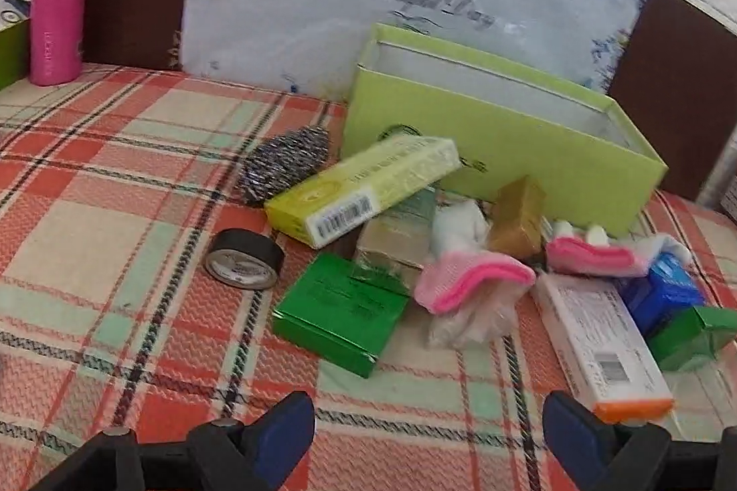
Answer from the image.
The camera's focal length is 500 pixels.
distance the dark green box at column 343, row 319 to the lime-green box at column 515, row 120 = 22 cm.
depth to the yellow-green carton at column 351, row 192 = 29 cm.
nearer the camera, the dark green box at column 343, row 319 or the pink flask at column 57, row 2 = The dark green box.
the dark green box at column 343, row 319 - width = 6 cm.
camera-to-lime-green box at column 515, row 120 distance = 37 cm.
